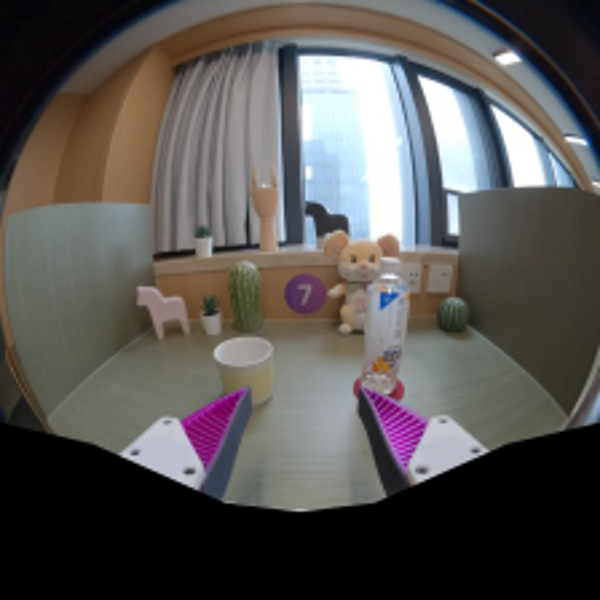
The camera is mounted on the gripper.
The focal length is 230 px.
(1) the surface at (x=397, y=317) or the surface at (x=239, y=108) nearer to camera
Solution: surface at (x=397, y=317)
(2) How far back from the lens is the surface at (x=226, y=196) (cm)? Leave out the unit.
Solution: 86.1
(3) Looking at this photo, what's the depth of the surface at (x=352, y=191) (cm)? Leave out the unit.
Solution: 117.8
